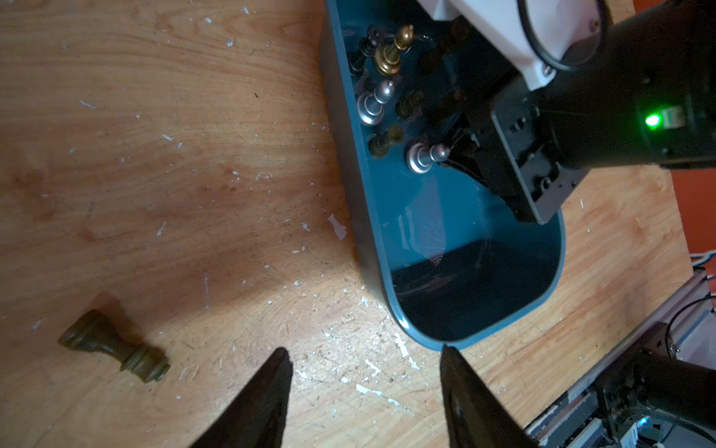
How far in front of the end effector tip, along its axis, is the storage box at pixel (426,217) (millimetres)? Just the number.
138
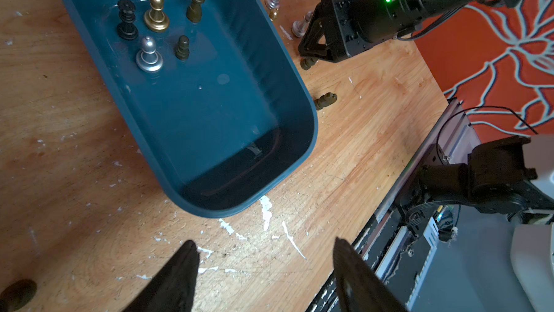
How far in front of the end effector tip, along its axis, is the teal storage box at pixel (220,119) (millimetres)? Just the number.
160
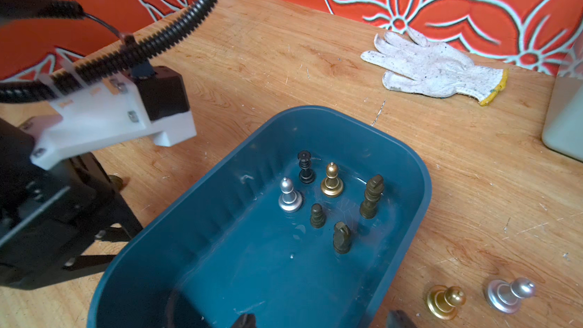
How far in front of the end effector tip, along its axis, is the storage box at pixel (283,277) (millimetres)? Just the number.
99
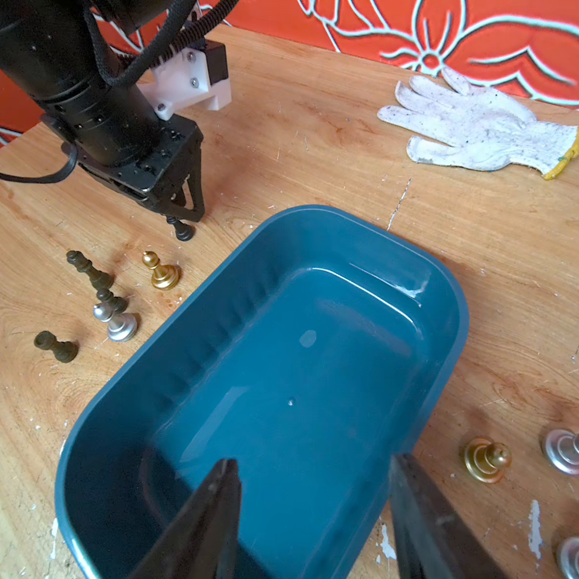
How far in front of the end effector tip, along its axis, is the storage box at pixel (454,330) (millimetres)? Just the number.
110
